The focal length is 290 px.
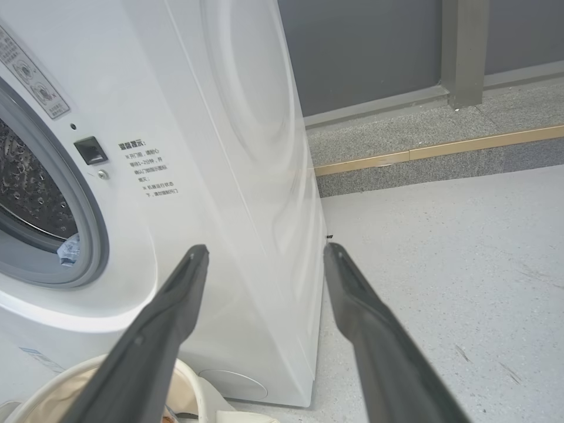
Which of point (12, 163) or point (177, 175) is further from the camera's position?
point (12, 163)

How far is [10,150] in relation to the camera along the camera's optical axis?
1.658 feet

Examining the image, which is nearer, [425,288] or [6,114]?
[6,114]

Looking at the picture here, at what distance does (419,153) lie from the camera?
0.847 meters

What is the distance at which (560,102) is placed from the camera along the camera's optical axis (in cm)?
82.4

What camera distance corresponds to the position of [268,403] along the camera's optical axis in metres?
0.465

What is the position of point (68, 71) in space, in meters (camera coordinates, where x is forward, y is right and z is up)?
(0.180, -0.141, 0.093)

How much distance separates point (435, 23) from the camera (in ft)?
2.991

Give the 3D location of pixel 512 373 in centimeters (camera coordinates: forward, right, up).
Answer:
(44.7, 35.1, -24.7)

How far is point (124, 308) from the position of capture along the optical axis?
39.0cm

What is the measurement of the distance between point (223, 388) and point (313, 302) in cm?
20.6

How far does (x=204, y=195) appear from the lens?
0.745ft

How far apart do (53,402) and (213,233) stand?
398 millimetres

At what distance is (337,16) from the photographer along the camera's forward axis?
3.025 feet

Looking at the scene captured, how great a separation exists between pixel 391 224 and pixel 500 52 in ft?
2.271

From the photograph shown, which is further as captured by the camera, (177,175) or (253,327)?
(253,327)

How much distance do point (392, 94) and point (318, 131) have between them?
287 millimetres

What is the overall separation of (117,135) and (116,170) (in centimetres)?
5.3

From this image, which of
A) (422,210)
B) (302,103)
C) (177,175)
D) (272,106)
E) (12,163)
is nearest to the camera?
(177,175)

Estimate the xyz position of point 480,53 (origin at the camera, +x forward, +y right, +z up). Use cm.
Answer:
(89.9, 60.8, 48.4)

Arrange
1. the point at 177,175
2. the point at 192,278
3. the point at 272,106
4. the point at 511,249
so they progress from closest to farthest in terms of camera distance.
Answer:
the point at 192,278, the point at 177,175, the point at 272,106, the point at 511,249

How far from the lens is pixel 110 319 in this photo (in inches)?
16.01

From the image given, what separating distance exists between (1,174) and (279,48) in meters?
0.525
